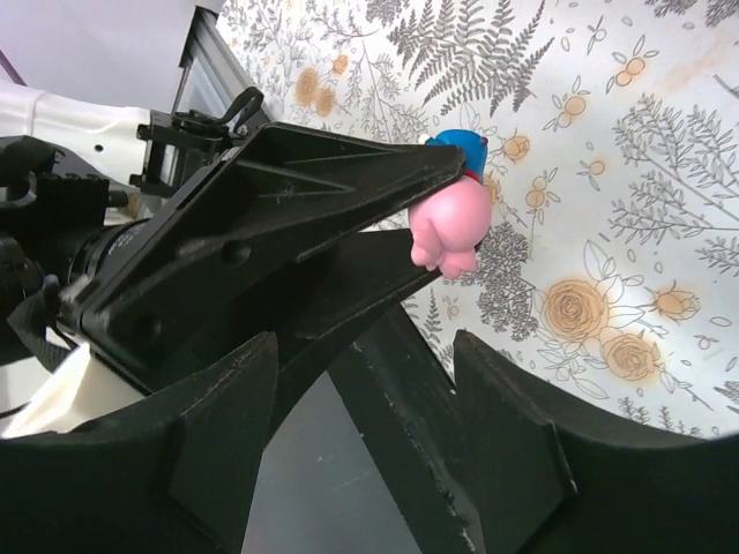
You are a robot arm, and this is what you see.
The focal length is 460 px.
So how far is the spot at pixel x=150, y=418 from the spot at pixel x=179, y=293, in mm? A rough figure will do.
63 millimeters
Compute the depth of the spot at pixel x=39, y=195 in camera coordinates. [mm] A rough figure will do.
216 millimeters
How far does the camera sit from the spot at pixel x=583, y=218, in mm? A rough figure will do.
280 millimeters
